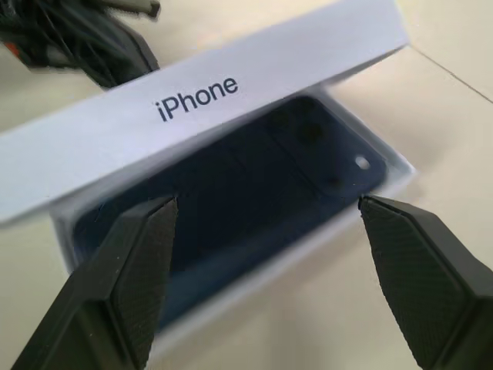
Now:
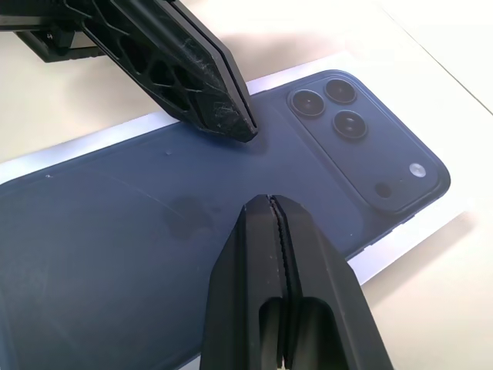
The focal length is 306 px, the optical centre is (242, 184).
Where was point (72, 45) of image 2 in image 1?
moved
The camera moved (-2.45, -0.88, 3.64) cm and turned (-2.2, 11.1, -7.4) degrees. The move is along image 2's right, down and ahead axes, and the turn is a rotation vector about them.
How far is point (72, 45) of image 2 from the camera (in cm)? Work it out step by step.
In image 1: it moved, so can't triangulate
Depth by eye ≈ 11.6 cm
